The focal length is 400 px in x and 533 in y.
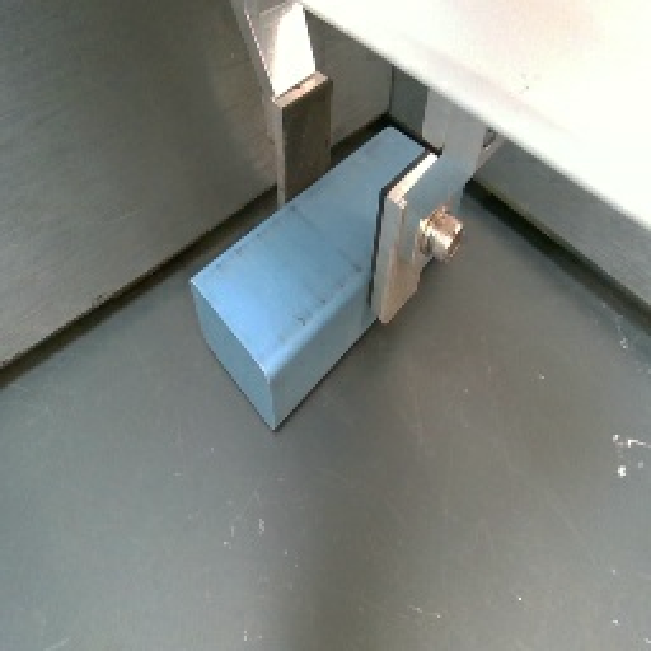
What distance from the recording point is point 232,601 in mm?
107

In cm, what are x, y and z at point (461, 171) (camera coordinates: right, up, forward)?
(4.1, 3.3, 11.2)

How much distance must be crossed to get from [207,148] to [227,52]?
32 mm

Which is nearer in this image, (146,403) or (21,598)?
(21,598)

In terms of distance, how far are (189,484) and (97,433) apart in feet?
0.116

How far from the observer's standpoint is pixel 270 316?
129 mm

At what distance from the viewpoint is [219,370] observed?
0.143 metres

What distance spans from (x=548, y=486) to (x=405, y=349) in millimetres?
56

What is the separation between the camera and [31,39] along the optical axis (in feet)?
0.434

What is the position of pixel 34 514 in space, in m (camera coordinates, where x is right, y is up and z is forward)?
(-0.084, -0.042, 0.117)

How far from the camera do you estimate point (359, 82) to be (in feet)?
0.656

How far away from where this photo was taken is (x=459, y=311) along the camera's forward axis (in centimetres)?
15.7

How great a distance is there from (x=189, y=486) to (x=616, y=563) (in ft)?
0.413

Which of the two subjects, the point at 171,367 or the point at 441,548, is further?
the point at 171,367

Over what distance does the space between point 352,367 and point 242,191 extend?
0.077 meters

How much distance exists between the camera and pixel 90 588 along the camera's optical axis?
0.355 feet

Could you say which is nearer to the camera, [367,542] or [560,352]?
[367,542]

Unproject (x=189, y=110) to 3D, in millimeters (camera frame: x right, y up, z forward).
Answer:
(-52, 66, 159)

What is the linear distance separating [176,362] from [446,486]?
97mm

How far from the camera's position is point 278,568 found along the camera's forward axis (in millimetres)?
111

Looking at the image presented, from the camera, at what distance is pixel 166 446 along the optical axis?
128mm
